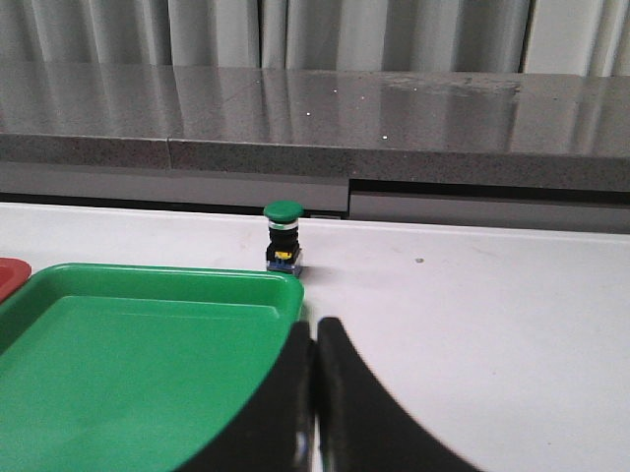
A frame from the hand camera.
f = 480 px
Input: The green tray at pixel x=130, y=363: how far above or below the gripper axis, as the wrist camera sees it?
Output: Down by 16.1 centimeters.
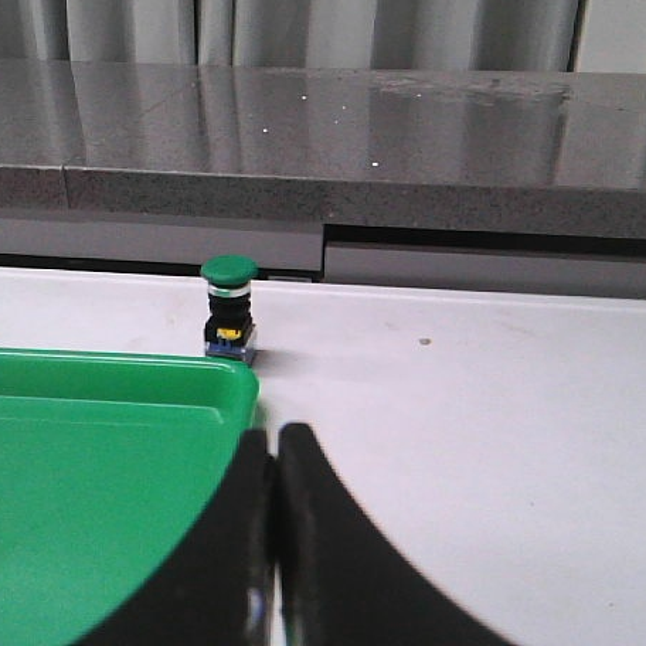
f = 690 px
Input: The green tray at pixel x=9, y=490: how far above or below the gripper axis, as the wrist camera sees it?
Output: Down by 16.1 centimeters.
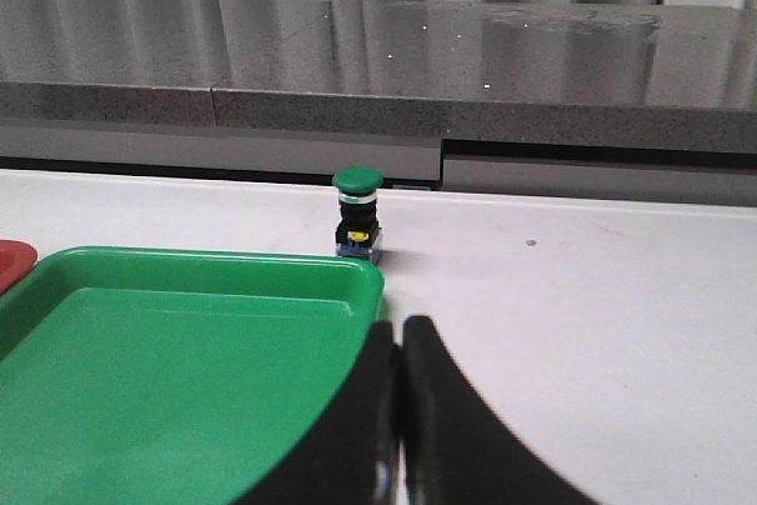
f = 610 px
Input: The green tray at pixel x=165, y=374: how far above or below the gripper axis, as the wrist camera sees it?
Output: Down by 16.0 centimeters.
